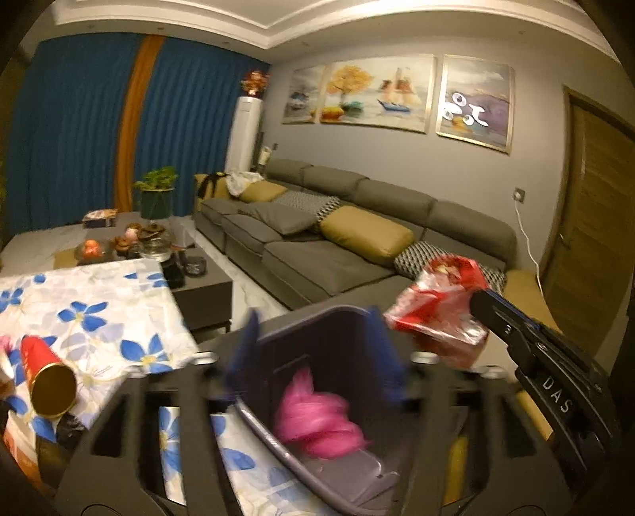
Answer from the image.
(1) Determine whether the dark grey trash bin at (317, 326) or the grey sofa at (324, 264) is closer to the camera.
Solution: The dark grey trash bin.
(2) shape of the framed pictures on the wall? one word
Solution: rectangular
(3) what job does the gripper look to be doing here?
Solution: putting trash in a bin
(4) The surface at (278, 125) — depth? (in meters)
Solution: 2.74 m.
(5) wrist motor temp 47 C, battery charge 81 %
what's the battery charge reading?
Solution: The battery charge is at 81 %.
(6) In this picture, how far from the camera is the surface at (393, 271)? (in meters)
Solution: 1.40 m.
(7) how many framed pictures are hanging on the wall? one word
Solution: three
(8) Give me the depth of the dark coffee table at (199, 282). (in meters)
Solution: 0.83 m.
